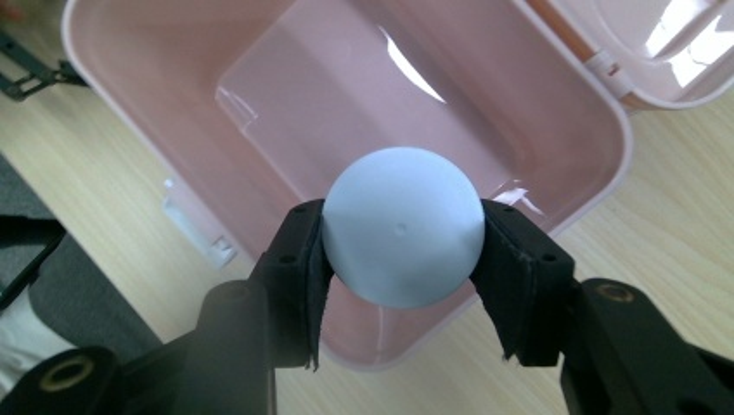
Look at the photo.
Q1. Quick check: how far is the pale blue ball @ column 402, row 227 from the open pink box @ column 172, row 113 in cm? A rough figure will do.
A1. Roughly 18 cm in a straight line.

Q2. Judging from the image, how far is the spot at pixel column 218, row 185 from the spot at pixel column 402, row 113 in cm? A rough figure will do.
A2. I get 15 cm.

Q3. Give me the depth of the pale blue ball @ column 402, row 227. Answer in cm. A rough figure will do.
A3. 8 cm from the camera.

